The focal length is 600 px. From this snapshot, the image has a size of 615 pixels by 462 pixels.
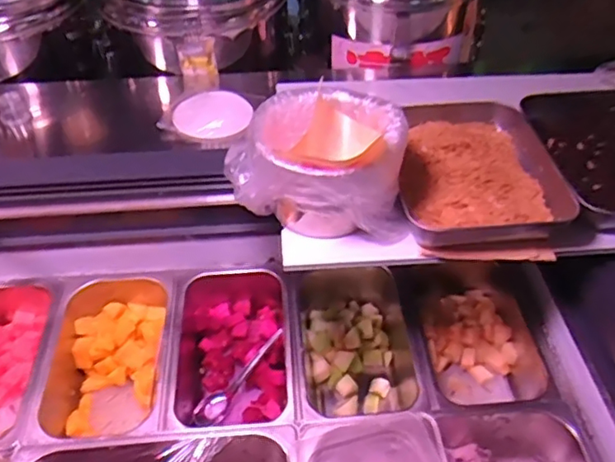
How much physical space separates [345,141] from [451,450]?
0.407m

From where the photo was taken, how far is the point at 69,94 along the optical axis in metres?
1.103

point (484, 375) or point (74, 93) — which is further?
point (74, 93)

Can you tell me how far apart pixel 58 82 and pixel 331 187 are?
700 mm

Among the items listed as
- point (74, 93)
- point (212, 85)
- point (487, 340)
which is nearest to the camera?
point (487, 340)

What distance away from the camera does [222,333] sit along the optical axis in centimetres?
89.4

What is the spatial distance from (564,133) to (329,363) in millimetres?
465

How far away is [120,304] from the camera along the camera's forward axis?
0.886 metres

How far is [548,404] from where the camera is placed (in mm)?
728

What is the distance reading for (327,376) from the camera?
860mm

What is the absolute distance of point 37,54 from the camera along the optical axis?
1032 millimetres

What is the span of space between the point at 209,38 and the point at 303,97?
0.332 meters

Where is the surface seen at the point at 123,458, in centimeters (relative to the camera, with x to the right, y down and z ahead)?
(-22.1, 27.3, 71.7)

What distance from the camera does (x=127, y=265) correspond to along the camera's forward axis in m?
0.929

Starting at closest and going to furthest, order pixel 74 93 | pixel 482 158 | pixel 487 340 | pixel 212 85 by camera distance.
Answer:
pixel 482 158 < pixel 487 340 < pixel 212 85 < pixel 74 93

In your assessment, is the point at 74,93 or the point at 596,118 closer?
the point at 596,118

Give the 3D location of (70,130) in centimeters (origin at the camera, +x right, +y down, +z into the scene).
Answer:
(-48.3, -20.5, 121.8)

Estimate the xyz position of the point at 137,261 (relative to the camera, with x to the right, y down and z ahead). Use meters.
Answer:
(-0.264, 0.048, 0.929)

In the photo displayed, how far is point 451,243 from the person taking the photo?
676 millimetres

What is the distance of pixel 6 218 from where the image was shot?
856mm

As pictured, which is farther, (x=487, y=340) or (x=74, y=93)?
(x=74, y=93)

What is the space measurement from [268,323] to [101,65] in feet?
1.951

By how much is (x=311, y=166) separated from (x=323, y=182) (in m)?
0.021
